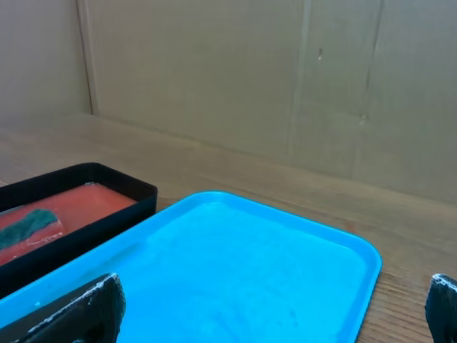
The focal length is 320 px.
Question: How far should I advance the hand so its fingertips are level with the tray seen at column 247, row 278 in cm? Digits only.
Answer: 20.2

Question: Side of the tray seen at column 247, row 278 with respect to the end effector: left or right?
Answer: left

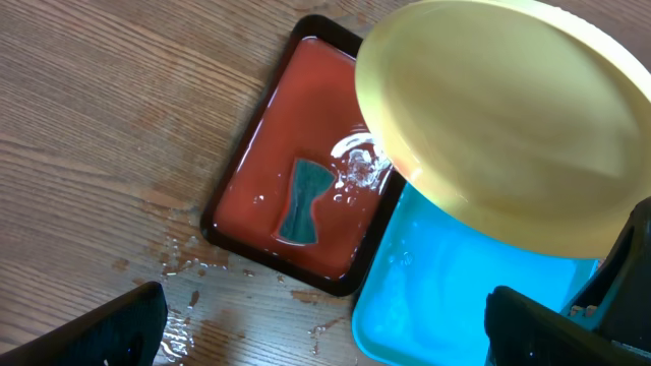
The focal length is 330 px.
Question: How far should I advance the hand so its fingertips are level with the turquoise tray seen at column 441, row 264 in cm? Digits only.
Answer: 26.3

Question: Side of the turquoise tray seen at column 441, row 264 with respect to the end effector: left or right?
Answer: right

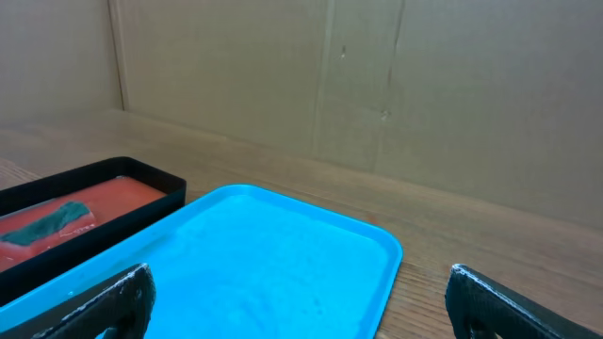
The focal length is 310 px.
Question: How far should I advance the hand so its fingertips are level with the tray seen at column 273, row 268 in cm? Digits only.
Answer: 20.2

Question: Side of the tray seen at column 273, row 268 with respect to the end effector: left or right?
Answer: left

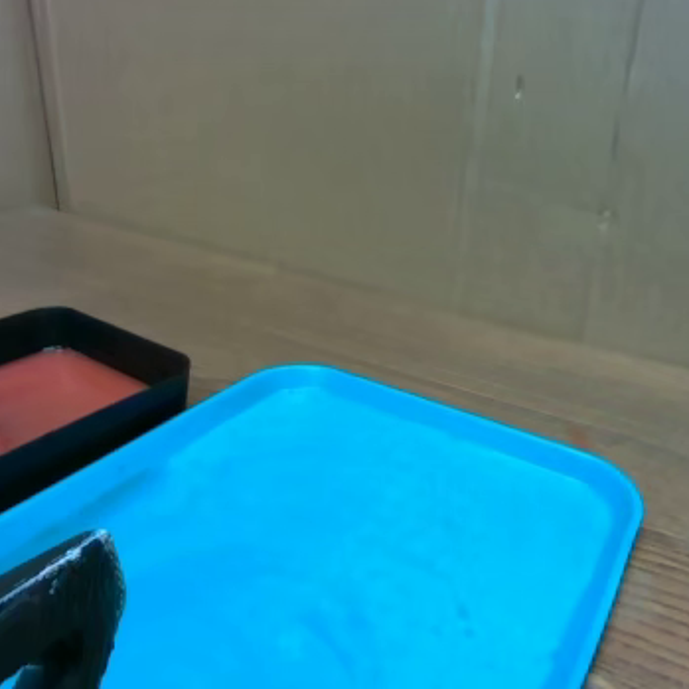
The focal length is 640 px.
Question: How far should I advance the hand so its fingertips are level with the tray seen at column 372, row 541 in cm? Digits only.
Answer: 20.2

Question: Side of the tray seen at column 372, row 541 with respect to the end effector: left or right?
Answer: left

